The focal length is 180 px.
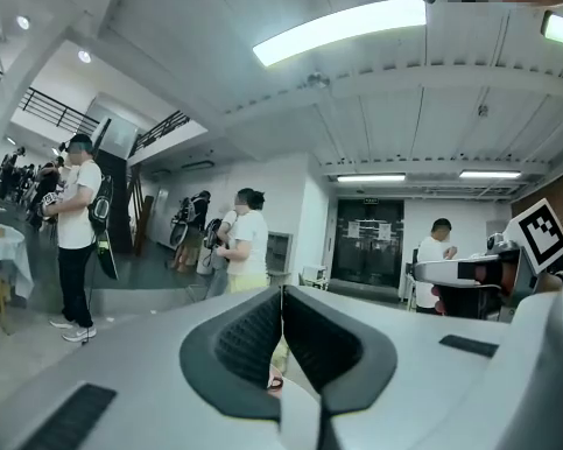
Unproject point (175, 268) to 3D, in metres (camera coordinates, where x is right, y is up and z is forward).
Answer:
(-2.186, -0.952, 3.344)

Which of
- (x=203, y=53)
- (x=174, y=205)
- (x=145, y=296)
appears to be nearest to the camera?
(x=203, y=53)

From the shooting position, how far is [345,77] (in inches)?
59.98

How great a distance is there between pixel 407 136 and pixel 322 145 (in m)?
1.540

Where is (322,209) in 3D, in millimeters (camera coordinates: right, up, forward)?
(954, 359, 4036)

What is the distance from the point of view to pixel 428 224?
14.131ft

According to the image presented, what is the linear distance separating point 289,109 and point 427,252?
2345 mm

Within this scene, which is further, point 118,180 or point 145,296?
point 118,180

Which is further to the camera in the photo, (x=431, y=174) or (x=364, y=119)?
(x=431, y=174)

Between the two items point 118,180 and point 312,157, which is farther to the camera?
point 118,180

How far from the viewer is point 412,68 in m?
1.154

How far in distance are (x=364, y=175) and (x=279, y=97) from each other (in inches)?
85.71

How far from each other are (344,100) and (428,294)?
2522mm

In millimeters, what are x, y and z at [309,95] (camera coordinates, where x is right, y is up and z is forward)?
(335, 1527, 1728)

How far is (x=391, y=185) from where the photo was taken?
437.7cm

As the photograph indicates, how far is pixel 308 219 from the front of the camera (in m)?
3.352

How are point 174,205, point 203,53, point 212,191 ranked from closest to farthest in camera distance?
point 203,53
point 212,191
point 174,205

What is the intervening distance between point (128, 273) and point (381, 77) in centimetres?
433.5

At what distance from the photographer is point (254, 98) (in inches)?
81.87

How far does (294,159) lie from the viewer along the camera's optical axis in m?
3.395

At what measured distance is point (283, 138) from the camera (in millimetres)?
3025

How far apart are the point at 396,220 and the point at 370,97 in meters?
4.211

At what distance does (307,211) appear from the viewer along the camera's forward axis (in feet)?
10.753
